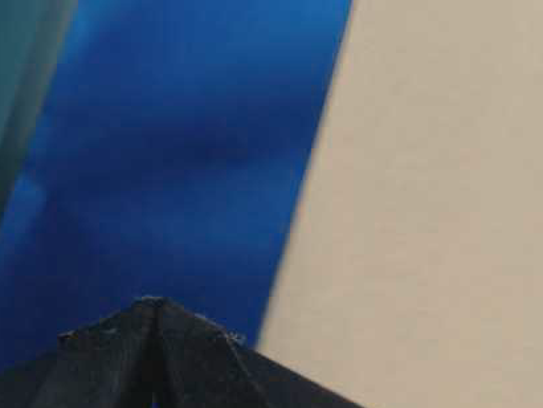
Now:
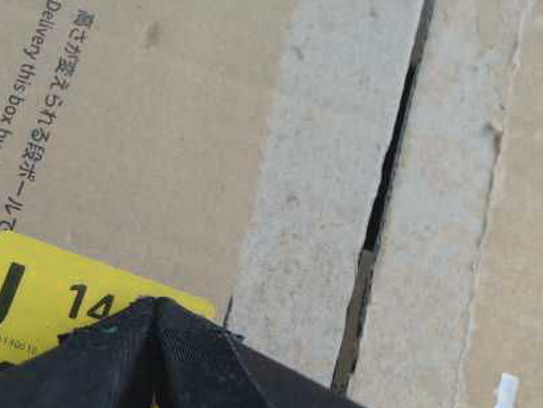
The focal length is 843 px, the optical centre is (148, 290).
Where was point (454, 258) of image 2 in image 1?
out of view
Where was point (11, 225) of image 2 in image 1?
out of view
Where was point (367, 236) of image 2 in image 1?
out of view
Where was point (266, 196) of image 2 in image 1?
out of view
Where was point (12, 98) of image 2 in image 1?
out of view
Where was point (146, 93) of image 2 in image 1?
out of view
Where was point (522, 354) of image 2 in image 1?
out of view
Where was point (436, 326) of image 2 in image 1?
out of view
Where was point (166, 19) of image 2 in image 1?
out of view
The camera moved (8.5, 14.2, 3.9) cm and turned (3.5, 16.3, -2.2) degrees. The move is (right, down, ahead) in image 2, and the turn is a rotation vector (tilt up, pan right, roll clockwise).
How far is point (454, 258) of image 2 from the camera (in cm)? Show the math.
Match in image 1: out of view, so can't triangulate
Estimated depth ≈ 20.2 cm
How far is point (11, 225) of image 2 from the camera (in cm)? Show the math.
Match in image 1: out of view, so can't triangulate
Estimated depth ≈ 18.7 cm
